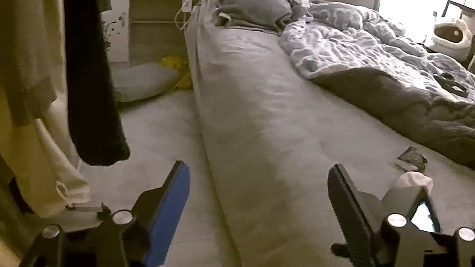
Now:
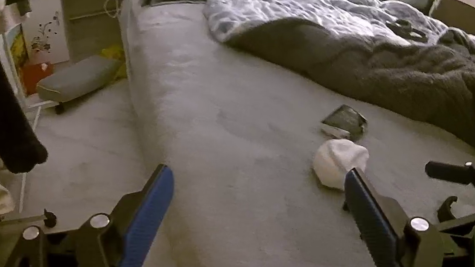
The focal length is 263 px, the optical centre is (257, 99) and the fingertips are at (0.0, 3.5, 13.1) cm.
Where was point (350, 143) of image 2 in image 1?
[422, 175]
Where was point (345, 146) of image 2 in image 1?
[420, 177]
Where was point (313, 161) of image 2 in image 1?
[396, 186]
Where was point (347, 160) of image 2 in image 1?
[422, 186]
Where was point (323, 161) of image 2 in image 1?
[406, 186]
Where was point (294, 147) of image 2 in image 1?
[378, 175]
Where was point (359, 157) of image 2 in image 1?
[428, 185]
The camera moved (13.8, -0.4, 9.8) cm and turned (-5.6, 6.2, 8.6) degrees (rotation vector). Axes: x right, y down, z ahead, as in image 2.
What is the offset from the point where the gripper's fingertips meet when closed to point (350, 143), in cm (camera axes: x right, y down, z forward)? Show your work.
In image 1: (422, 175)
Lens distortion: too large to triangulate
Depth ≈ 30.9 cm
Right of the camera ≈ 11.6 cm
Down from the camera ≈ 5.5 cm
From the fingertips = (right, down, depth) - fingertips = (11.6, 5.5, 30.9) - (0.0, 3.5, 13.1) = (11.6, 2.0, 17.8) cm
Would closing now pinch that exact spot? no
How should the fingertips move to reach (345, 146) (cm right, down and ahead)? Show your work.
In image 1: (420, 177)
Lens distortion: too large to triangulate
Depth ≈ 30.2 cm
Right of the camera ≈ 10.7 cm
Down from the camera ≈ 5.7 cm
From the fingertips = (right, down, depth) - fingertips = (10.7, 5.7, 30.2) - (0.0, 3.5, 13.1) = (10.7, 2.2, 17.1) cm
Would closing now pinch that exact spot? no
